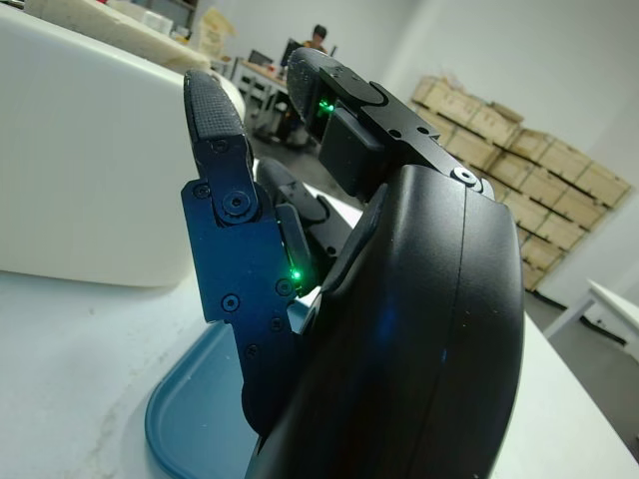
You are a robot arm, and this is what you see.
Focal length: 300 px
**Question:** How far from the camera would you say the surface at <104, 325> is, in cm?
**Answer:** 20.1 centimetres

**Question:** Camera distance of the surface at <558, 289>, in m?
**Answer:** 2.917 metres

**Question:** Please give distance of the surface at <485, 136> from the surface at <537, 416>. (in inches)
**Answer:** 114.0 inches

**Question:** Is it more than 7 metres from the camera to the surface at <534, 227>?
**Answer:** no

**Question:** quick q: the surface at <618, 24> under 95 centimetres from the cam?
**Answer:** no

